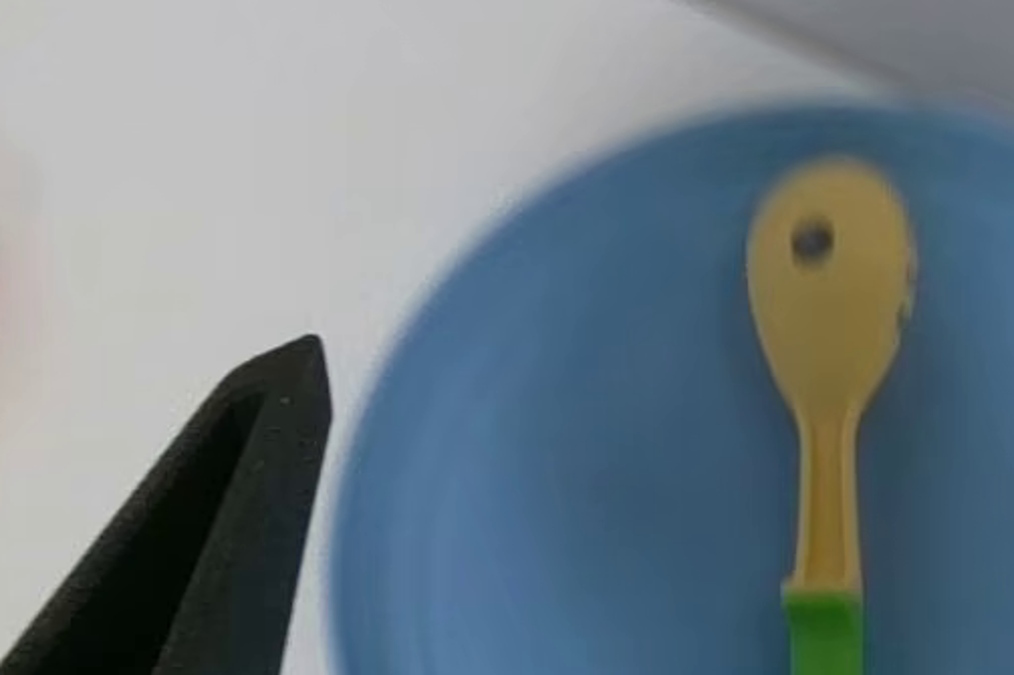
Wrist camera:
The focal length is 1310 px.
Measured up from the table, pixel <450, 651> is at 15 mm.
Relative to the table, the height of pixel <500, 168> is 0 mm.
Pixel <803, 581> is 17 mm above the table.
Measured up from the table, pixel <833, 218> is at 21 mm.
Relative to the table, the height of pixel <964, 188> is 16 mm.
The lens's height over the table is 291 mm.
